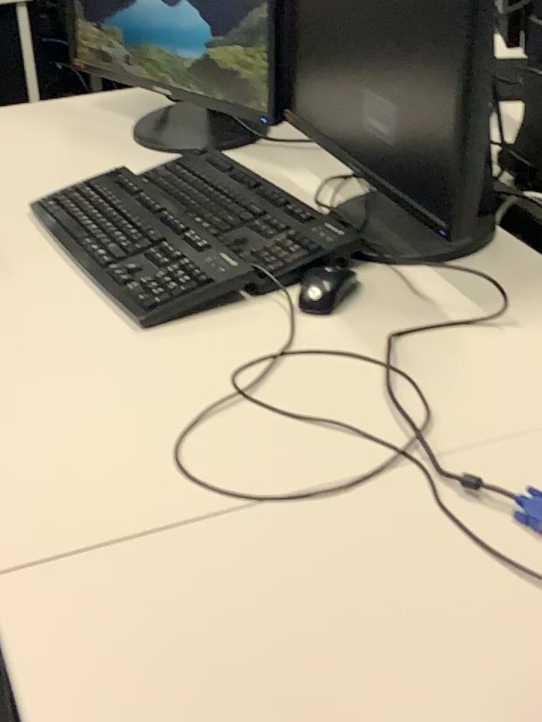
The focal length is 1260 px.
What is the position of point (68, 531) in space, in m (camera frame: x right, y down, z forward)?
(-0.19, 0.16, 1.19)

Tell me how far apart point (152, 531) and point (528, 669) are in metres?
0.36

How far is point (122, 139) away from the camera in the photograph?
2.13 m

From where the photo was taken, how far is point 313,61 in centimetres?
180

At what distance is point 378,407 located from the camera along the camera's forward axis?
4.46 feet

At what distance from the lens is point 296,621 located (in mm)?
1077

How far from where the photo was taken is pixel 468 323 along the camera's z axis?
151cm

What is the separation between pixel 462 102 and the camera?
4.62 ft

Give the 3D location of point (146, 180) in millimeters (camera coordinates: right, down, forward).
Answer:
(-189, -273, 1898)

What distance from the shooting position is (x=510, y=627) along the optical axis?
41.7 inches

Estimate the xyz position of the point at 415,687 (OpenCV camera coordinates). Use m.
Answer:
(0.11, 0.25, 1.01)

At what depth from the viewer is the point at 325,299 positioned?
1.57 meters

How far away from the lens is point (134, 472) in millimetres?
1268
